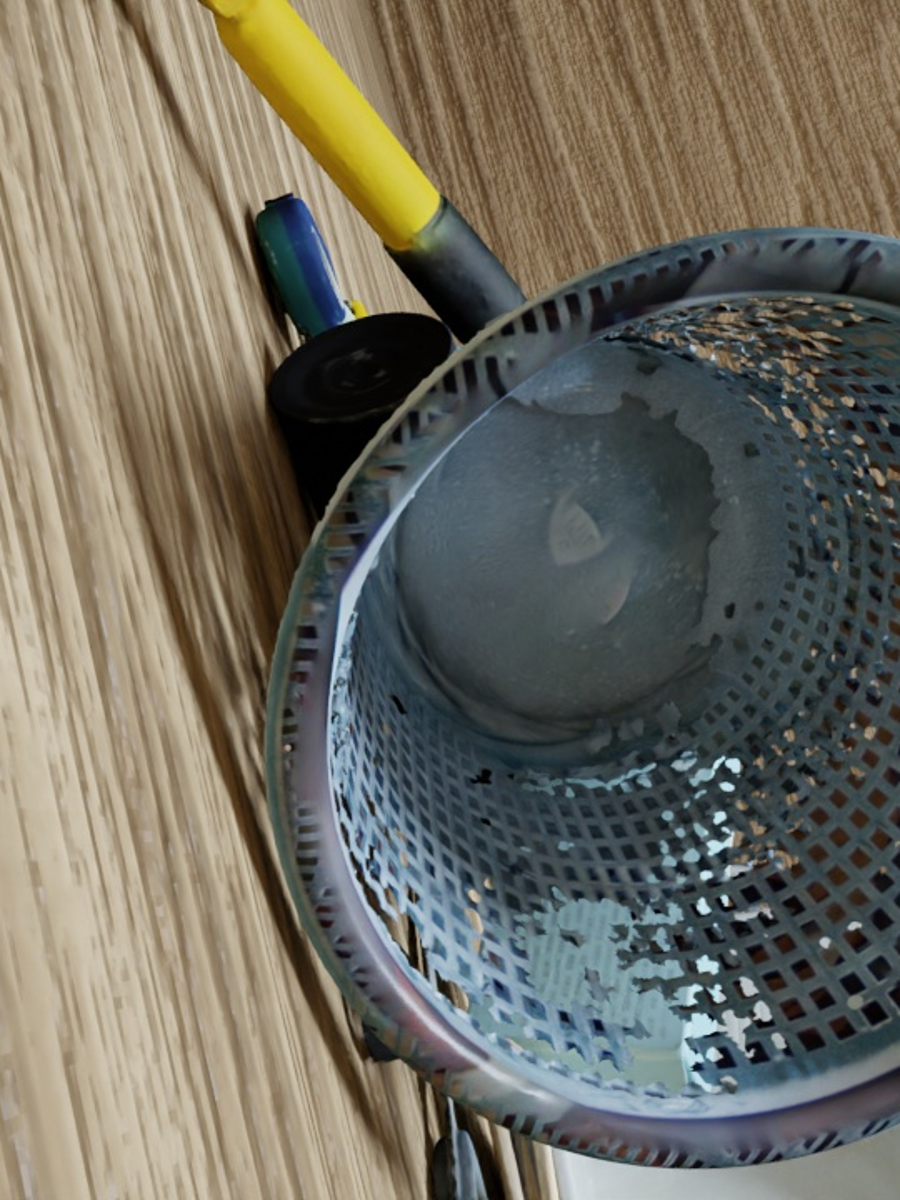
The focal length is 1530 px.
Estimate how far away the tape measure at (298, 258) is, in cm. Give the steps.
Endpoints: (271, 199), (324, 331)
True size: about 5.8 cm
Size in pixels = sqrt((324 - 271)^2 + (331 - 199)^2) = 142 px
Depth = focal length * true size / size in pixels = 1530 * 5.8 / 142 = 62.5 cm
